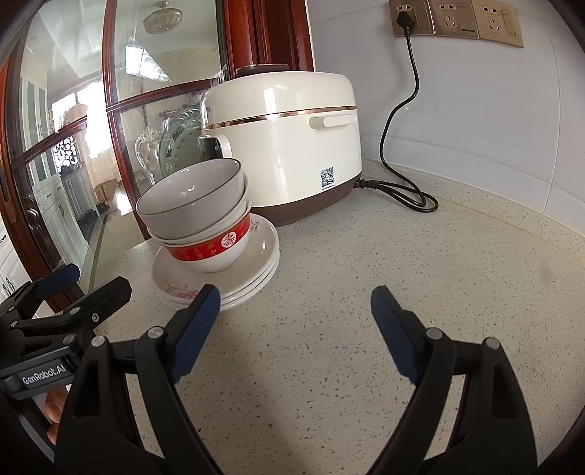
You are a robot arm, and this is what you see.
- Distance of the point at (379,241) from camera < 16 inches?
- yes
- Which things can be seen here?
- Stacked bowls and plates, a white rice cooker, a black power cord, wall sockets, a glass-fronted cabinet and a black gripper.
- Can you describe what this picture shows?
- A black two-fingered gripper reaches over a speckled countertop where stacked dishes sit beside a large white appliance, near a glass-fronted cabinet.
- Would you say the point at (428,326) is behind the white rice cooker at (285,145), depth-wise, from the camera's view?
- no
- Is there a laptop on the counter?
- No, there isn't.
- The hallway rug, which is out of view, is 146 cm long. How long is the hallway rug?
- 146 cm
- From the camera's point of view, is the point at (271,282) or the red-banded bowl at (216,242) farther away? Tell me briefly.
- The more distant is the point at (271,282).
